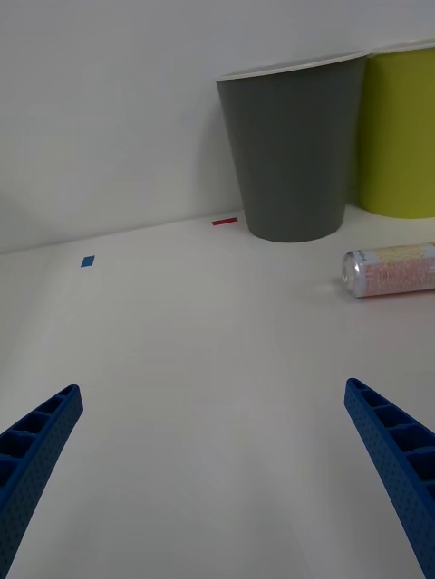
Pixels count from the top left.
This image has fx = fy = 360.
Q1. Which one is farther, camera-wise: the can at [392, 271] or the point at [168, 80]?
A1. the point at [168, 80]

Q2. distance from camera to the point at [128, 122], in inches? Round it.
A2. 23in

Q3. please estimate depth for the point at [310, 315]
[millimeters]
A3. 394mm

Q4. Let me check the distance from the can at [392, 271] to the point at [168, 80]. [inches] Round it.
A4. 17in

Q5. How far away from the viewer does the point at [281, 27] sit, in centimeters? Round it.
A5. 54cm

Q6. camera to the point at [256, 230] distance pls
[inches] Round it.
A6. 22in

